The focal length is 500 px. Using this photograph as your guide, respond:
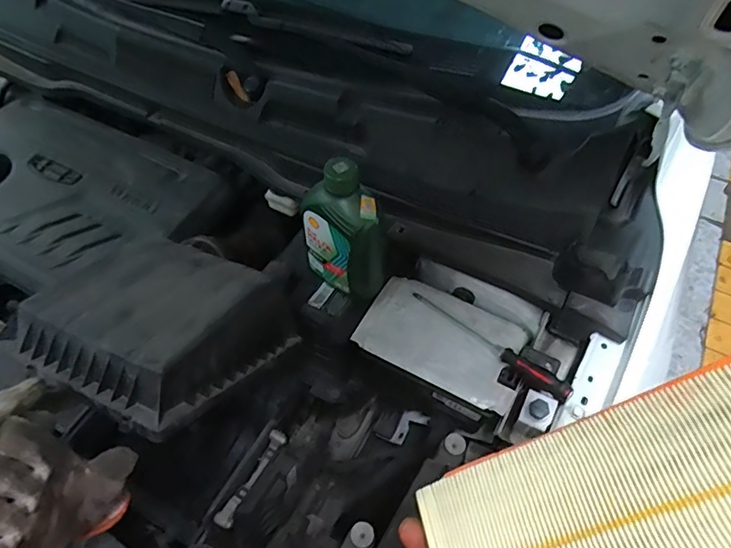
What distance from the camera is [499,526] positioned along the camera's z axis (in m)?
0.301

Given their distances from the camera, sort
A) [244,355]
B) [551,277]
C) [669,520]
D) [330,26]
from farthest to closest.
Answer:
[330,26] > [551,277] > [244,355] > [669,520]

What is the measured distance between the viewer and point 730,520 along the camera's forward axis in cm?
24.3

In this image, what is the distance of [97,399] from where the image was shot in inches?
19.76

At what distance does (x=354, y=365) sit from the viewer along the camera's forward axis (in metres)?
0.876

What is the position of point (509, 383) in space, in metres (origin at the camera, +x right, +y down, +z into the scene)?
(0.188, 0.143, 0.657)

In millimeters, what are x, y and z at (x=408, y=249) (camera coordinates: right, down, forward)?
(69, -39, 816)

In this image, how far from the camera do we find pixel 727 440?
0.261m

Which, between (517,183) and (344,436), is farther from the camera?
(344,436)

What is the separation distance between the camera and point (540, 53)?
67.94 inches

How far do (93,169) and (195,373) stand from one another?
0.506 m

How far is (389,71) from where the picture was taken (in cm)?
82.6

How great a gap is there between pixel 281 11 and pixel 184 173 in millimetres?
313

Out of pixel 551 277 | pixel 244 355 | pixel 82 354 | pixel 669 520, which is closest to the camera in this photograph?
pixel 669 520

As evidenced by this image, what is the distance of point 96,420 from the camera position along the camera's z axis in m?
0.725

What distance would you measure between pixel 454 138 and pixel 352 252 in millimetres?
245

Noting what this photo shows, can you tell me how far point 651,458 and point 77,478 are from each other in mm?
463

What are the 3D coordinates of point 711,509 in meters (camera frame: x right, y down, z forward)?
(0.170, 0.116, 0.248)

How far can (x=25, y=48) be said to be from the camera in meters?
1.036

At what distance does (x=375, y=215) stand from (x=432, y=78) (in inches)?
12.91

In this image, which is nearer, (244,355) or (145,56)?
(244,355)

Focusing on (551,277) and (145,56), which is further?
(145,56)

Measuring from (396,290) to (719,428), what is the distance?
49.7cm
